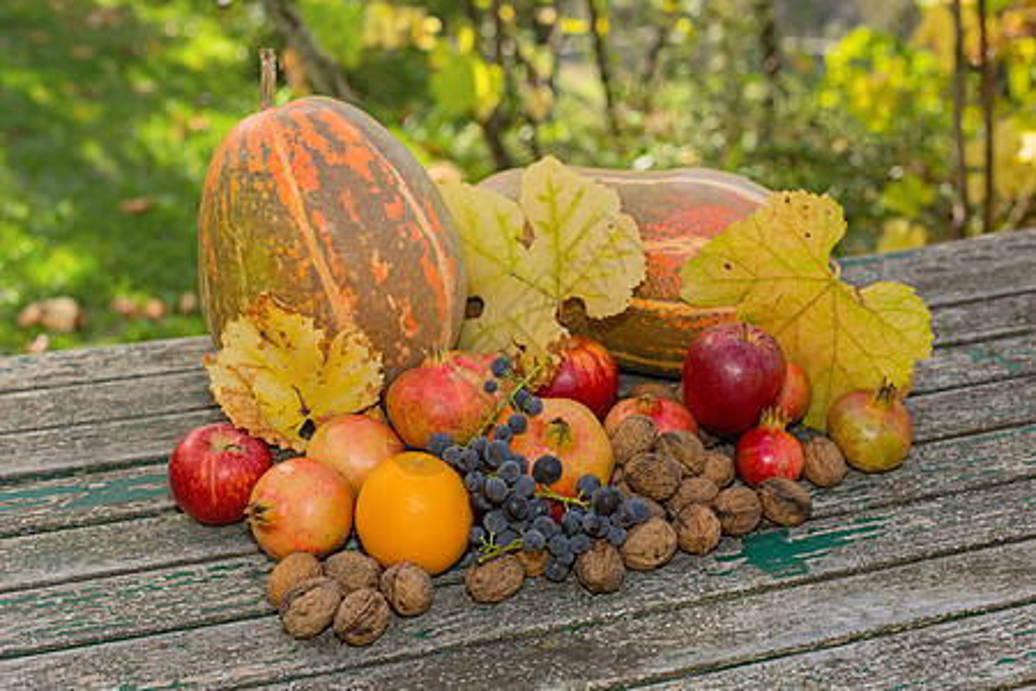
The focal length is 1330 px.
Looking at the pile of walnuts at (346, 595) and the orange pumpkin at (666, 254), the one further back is the orange pumpkin.
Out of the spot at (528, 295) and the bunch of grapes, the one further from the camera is the spot at (528, 295).
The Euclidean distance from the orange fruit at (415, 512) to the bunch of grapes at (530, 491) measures 0.074 m.
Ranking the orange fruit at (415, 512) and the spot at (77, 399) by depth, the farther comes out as the spot at (77, 399).
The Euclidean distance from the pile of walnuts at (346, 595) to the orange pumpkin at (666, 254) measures 0.389 m.
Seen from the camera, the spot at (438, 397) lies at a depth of 0.908 m.
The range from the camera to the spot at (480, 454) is 0.875 m.
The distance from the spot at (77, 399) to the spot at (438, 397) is 0.361 m.
